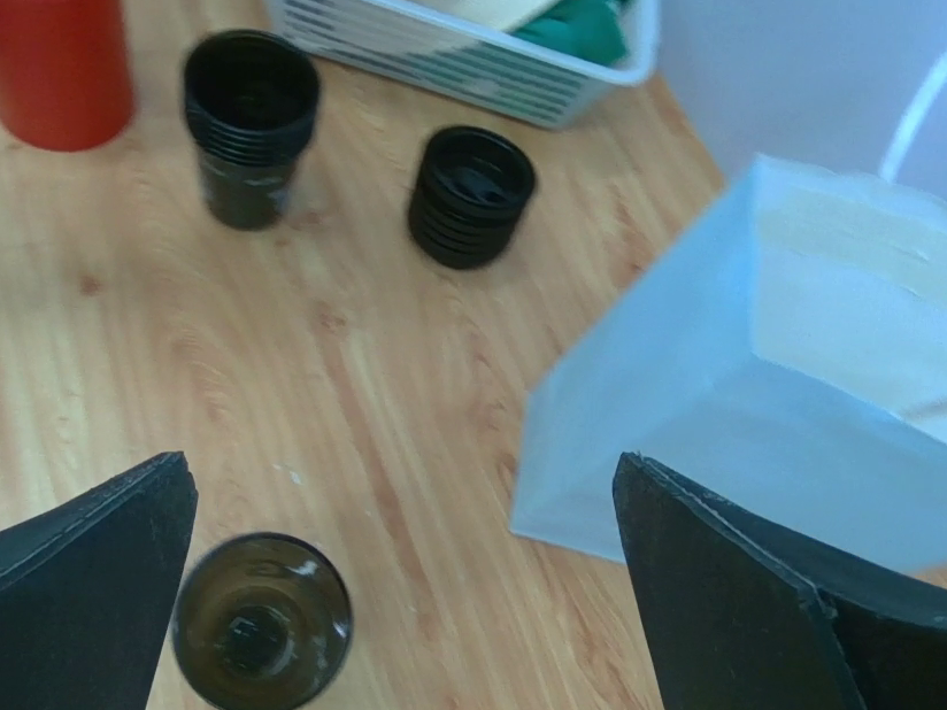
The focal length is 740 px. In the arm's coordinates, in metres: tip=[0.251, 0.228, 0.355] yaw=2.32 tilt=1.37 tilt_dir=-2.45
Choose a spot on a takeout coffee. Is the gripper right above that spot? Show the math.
Takeout coffee: pixel (261, 625)
Going straight down, the gripper lands at: (245, 669)
Error right in the picture ≈ 0.006 m
Error up in the picture ≈ 0.026 m
Picture right, in the arm's axes = (cos(yaw), sin(yaw)) = (cos(2.32), sin(2.32)) = (-0.681, 0.732)
Picture up, in the arm's axes = (-sin(yaw), cos(yaw)) = (-0.732, -0.681)
Move = error right × picture right + error up × picture up = 0.006 × (-0.681, 0.732) + 0.026 × (-0.732, -0.681) = (-0.023, -0.013) m
Target = tip + move = (0.251, 0.228) + (-0.023, -0.013) = (0.228, 0.215) m
Length of the move = √((-0.023)² + (-0.013)²) = 0.026 m
Lined up (within 0.02 m)? 0.026 ≥ 0.02, so no
